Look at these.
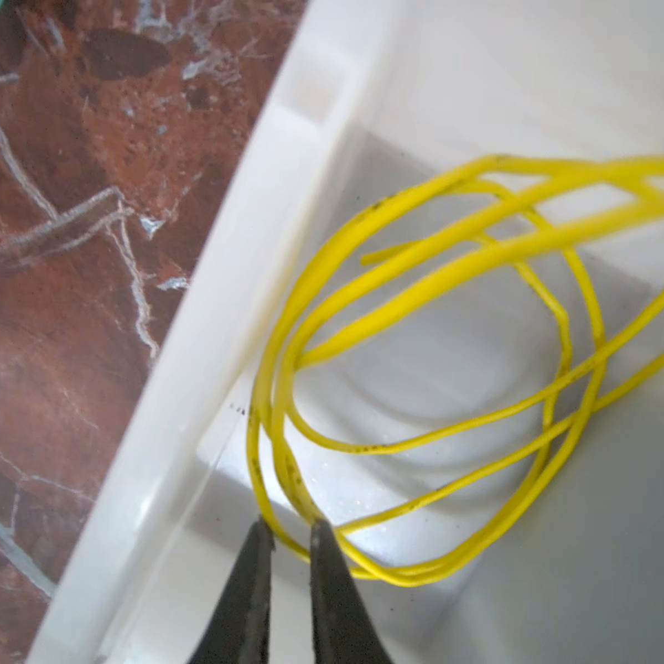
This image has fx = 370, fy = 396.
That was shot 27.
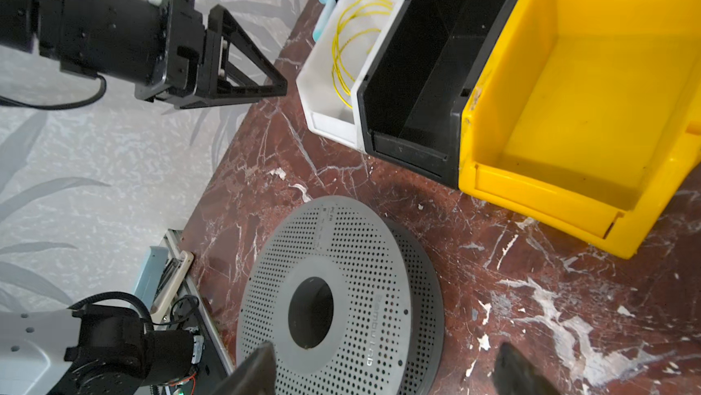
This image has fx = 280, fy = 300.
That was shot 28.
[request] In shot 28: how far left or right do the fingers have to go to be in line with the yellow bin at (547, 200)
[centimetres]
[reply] Right by 11.7 centimetres
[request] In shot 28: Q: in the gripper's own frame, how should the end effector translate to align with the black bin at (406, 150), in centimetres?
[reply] Right by 2.7 centimetres, up by 0.3 centimetres
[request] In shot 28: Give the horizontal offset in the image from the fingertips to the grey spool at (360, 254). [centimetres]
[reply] Left by 1.6 centimetres
